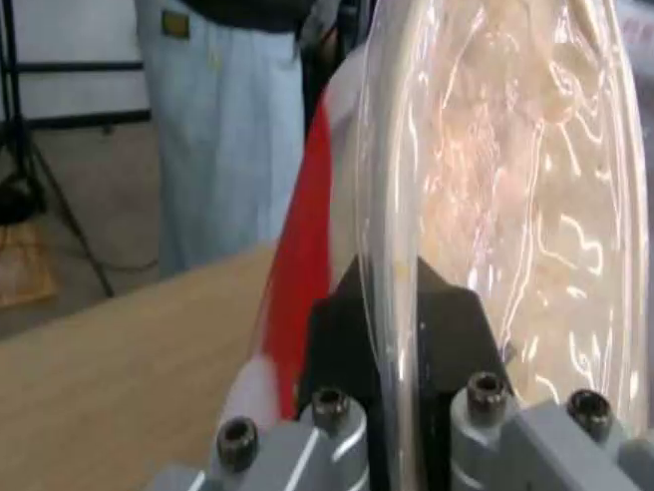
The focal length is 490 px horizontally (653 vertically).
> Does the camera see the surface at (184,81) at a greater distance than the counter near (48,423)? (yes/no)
yes
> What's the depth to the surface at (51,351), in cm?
42.9 centimetres
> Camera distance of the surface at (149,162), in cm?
236.0 centimetres
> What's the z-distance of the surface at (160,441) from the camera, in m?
0.388 metres
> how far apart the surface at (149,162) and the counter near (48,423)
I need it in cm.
211.7 centimetres
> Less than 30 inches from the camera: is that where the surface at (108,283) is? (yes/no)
no
